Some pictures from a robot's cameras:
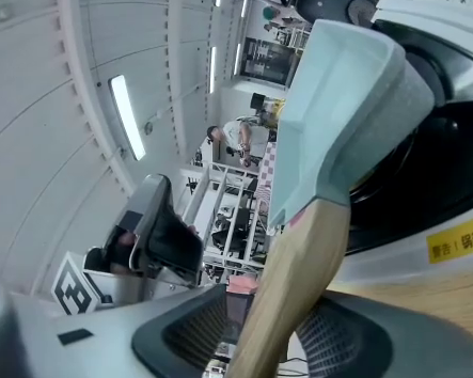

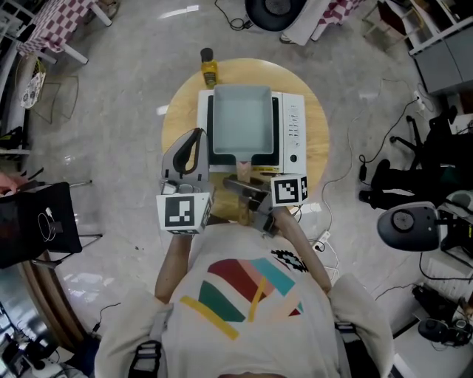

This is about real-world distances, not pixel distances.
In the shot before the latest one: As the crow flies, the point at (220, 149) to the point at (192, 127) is 1.08 m.
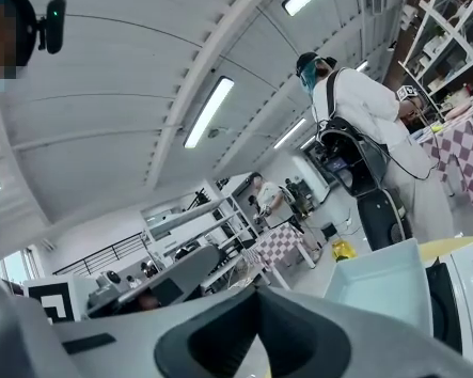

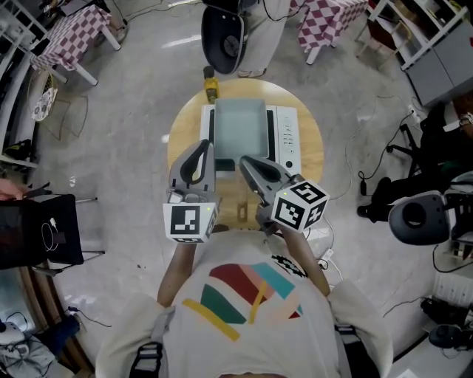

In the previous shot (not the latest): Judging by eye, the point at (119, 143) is 2.05 m from the camera.
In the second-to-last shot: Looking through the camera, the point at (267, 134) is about 4.51 m away.
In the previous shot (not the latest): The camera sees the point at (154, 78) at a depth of 1.61 m.
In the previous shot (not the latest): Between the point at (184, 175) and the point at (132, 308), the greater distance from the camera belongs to the point at (184, 175).
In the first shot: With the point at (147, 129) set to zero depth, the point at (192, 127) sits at 2.36 m.
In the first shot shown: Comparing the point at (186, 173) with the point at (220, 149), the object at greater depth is the point at (220, 149).
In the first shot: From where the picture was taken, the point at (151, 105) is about 2.72 m away.
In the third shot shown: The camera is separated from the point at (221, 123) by 3.11 m.
